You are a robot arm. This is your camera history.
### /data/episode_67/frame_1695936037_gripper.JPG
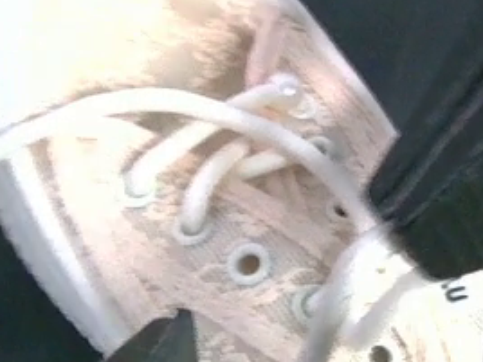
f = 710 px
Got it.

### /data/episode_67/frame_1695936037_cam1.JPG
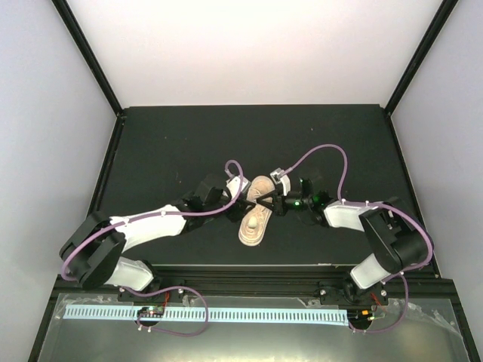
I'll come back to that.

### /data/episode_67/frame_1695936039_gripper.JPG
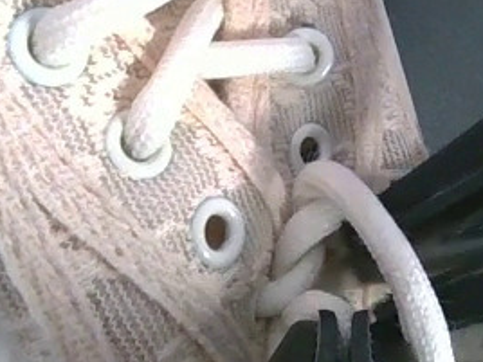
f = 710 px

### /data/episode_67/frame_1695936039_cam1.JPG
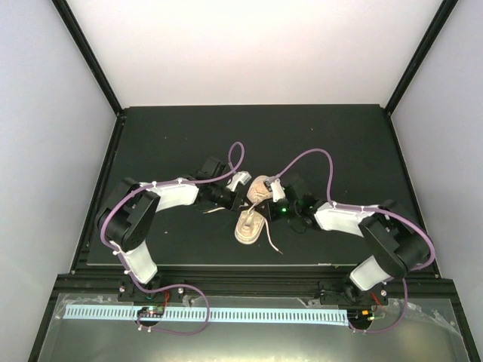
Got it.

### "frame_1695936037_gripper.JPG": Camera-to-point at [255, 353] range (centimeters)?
13.9

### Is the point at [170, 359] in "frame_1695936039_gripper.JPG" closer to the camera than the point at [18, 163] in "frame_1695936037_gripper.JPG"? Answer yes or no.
Yes

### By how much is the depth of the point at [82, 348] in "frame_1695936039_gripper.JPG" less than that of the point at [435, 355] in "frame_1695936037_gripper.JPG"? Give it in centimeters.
6.2

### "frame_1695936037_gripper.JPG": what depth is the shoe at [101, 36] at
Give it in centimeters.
17.9

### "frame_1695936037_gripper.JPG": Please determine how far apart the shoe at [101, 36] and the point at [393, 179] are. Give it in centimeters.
10.2

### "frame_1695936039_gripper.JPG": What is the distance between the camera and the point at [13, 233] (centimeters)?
7.9

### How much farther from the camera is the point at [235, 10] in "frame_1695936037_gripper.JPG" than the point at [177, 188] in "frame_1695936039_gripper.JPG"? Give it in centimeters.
9.3

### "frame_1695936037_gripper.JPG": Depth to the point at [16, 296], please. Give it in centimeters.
19.5

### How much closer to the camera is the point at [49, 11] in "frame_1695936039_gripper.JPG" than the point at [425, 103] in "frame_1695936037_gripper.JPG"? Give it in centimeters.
2.1

